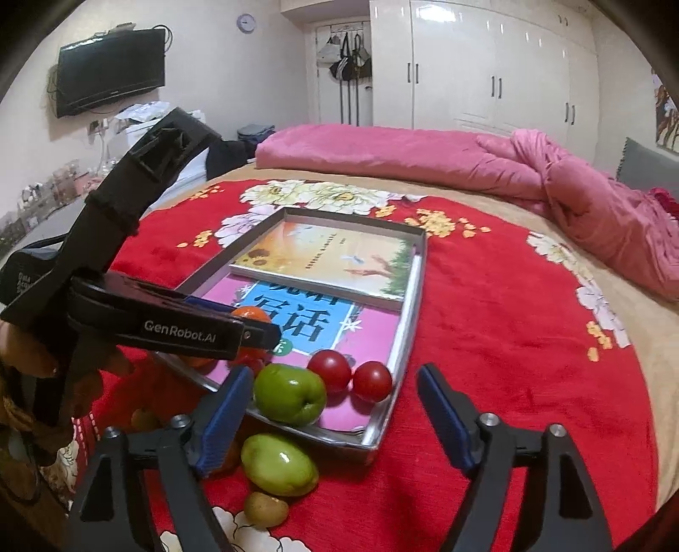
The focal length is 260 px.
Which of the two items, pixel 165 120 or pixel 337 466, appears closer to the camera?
pixel 165 120

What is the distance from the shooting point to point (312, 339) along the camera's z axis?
0.738 ft

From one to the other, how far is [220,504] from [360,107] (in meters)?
3.542

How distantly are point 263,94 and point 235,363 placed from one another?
285.5 centimetres

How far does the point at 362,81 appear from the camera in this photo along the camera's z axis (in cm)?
235.4

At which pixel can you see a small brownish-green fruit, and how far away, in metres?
(265,508), 0.110 metres

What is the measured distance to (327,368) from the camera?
0.174 metres

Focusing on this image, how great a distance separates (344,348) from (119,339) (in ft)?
0.567

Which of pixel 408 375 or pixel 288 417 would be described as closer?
pixel 288 417

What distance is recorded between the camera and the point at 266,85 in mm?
1956

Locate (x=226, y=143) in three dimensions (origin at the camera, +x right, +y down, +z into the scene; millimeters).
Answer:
(-733, -1027, 1404)

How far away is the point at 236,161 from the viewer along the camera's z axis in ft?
4.811

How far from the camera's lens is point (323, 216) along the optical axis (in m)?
0.386

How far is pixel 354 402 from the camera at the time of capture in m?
0.178

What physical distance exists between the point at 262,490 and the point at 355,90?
3559 millimetres

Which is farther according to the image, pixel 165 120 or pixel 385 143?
pixel 385 143

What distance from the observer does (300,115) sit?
2671 mm

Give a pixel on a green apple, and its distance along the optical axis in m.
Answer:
(291, 395), 0.137 m

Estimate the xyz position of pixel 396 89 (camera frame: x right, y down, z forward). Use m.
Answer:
(0.579, -2.007, 1.879)
